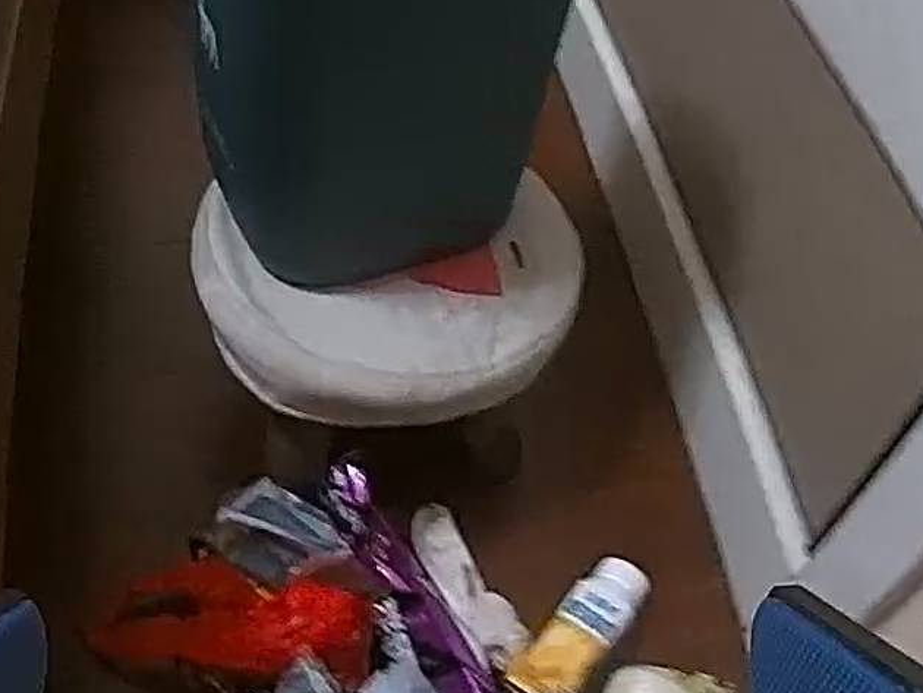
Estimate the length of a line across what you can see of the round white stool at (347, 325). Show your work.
Physical size ≈ 23.9 cm
Edge pixels: (213, 331), (571, 316)
Apparent size = √((571 - 213)² + (331 - 316)²) = 358 px
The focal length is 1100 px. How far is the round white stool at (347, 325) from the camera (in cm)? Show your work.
Distance = focal length · physical size / apparent size = 1100 · 23.9 / 358 = 73.4 cm
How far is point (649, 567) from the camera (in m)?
0.818
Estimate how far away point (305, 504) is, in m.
0.761
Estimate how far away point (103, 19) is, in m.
1.146
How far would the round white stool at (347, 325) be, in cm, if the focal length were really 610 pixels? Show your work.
Distance = focal length · physical size / apparent size = 610 · 23.9 / 358 = 40.7 cm
